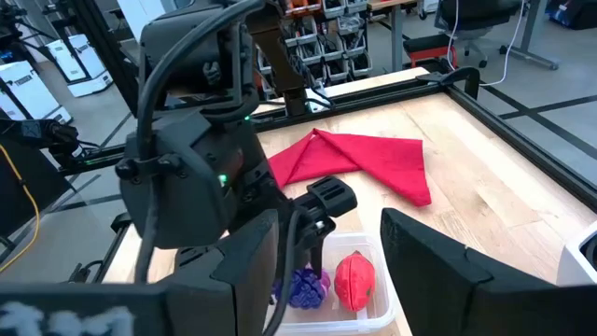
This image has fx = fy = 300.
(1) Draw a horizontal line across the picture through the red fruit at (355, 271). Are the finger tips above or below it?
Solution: above
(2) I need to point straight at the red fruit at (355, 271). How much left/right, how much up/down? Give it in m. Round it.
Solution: right 0.05 and down 0.18
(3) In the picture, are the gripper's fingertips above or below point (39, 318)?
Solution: above
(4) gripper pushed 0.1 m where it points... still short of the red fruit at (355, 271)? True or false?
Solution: true
